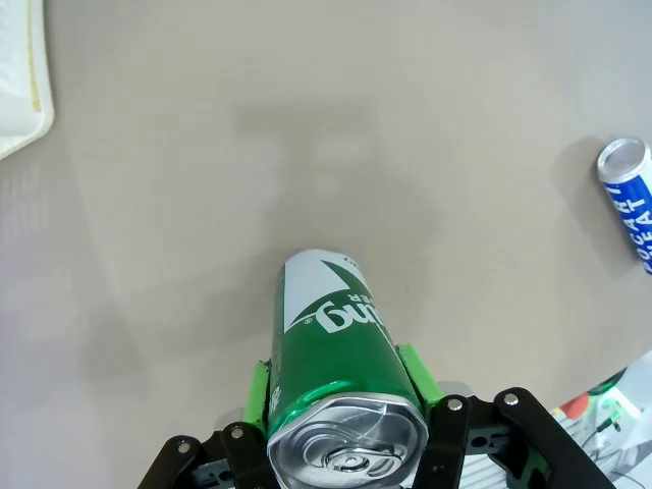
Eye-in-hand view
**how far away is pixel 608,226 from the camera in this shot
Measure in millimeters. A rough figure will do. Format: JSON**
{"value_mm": 256}

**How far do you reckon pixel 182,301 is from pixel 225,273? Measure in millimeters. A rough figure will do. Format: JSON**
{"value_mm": 39}

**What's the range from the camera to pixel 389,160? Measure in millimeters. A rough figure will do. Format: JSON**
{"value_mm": 221}

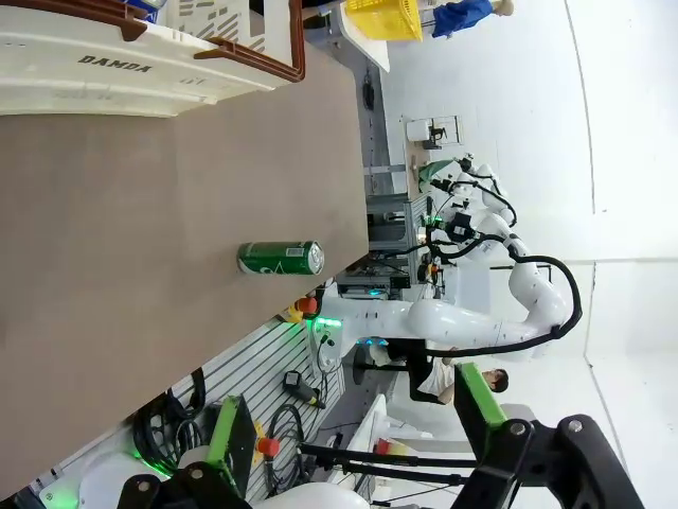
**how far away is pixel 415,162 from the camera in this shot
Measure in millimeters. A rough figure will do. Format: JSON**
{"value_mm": 2853}

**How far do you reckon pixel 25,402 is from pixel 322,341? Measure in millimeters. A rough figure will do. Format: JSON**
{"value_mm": 969}

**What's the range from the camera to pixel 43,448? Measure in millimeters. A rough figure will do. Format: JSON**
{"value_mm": 274}

